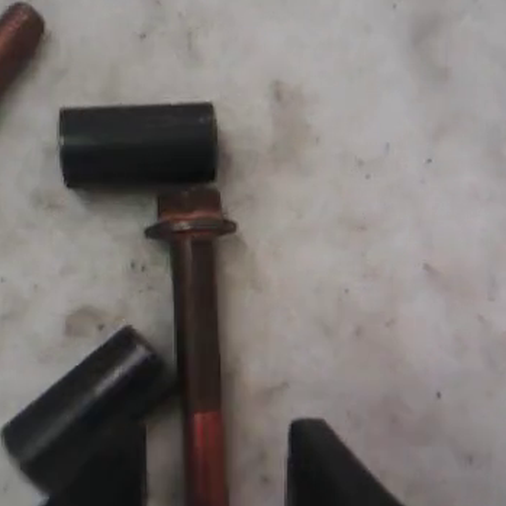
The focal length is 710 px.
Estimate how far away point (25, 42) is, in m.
0.164
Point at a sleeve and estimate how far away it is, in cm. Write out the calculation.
Position in the image: (137, 142)
Endpoints: (60, 149), (217, 143)
Span in pixels = sqrt((217 - 60)^2 + (149 - 143)^2) = 157 px
Physical span ≈ 3.3 cm
Depth = focal length * physical span / span in pixels = 710 * 3.3 / 157 = 14.9 cm
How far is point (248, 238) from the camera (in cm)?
16.6
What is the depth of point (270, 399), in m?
0.161
